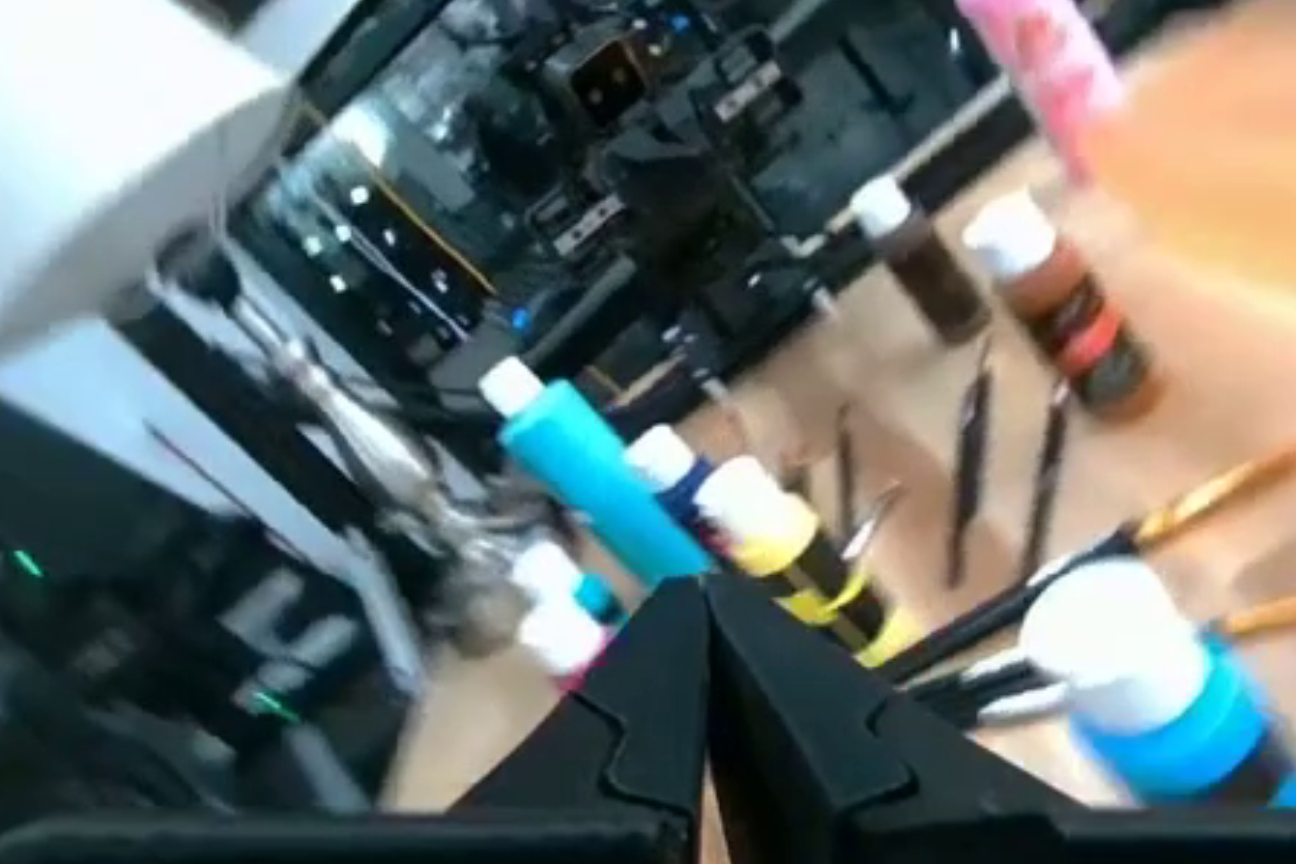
Direction in the image for moving the brown bottle near x=1048, y=285 to the white cap near x=1106, y=636? Answer up or down.

down

If the robot picked up the brown bottle near x=1048, y=285 and carried it over to the pink bottle near x=1022, y=10, would it move up or down in the image?

up

What depth direction, closer to the camera or farther from it, takes the pink bottle near x=1022, y=10 to the brown bottle near x=1048, y=285?

closer

camera-relative depth of the pink bottle near x=1022, y=10 versus the white cap near x=1106, y=636: farther or closer?

farther

